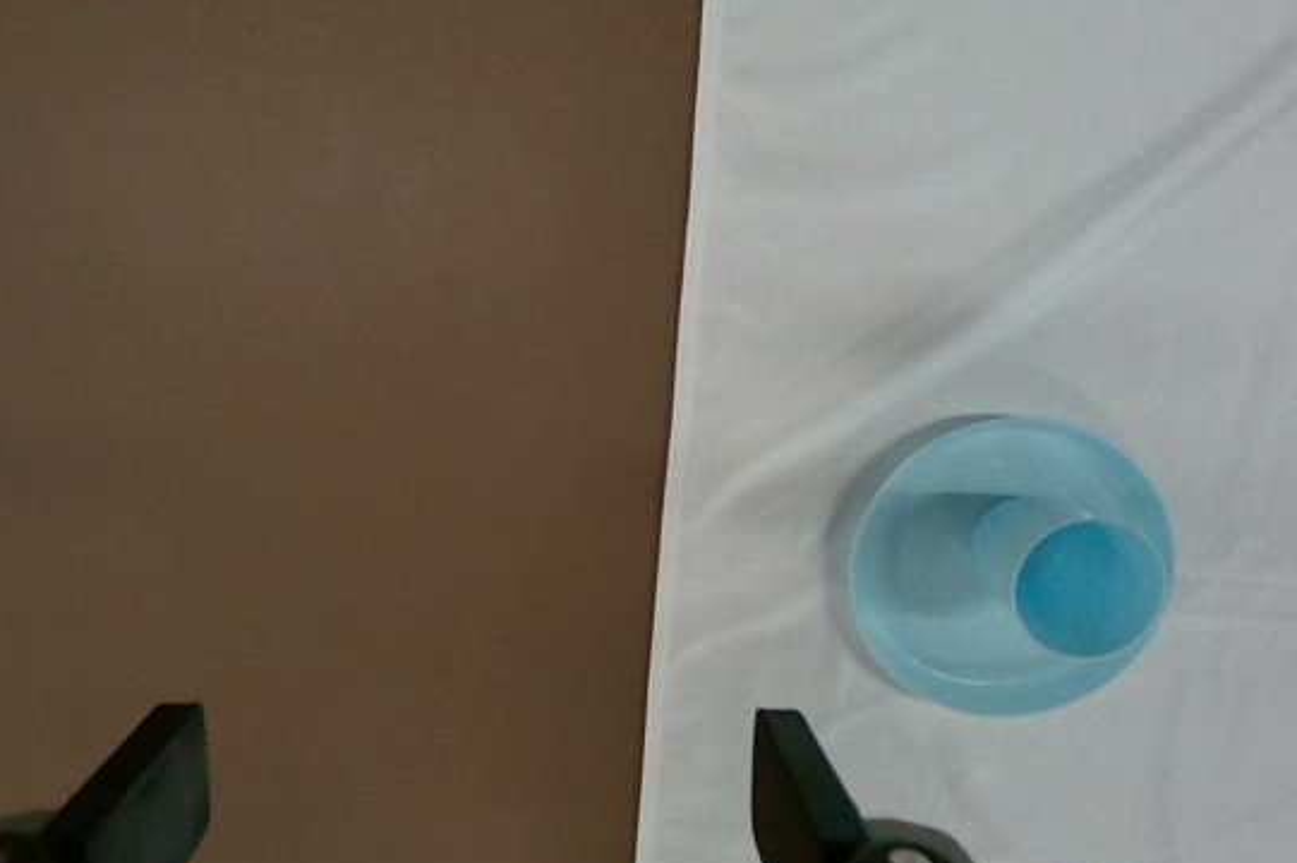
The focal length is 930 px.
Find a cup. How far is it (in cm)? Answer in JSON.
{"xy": [1087, 588], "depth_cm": 50.7}
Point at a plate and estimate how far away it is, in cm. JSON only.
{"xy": [914, 605], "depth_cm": 56.3}
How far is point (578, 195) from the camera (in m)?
0.544
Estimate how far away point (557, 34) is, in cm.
53.0
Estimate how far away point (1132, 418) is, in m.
0.539
